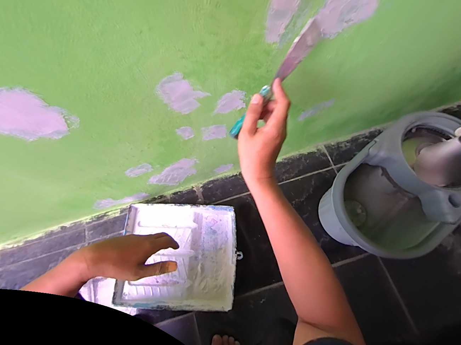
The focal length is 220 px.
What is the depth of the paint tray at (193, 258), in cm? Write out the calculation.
Edge pixels: (115, 282), (235, 281)
Real size parallel to the image plane: about 36.9 cm
Size in pixels = sqrt((235 - 115)^2 + (282 - 281)^2) = 120 px
Distance from the camera = focal length * real size / size in pixels = 220 * 36.9 / 120 = 67.7 cm
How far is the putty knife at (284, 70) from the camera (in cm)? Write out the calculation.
Edge pixels: (318, 23), (235, 139)
Real size parallel to the image plane: about 22.8 cm
Size in pixels = sqrt((318 - 235)^2 + (139 - 23)^2) = 143 px
Distance from the camera = focal length * real size / size in pixels = 220 * 22.8 / 143 = 35.1 cm
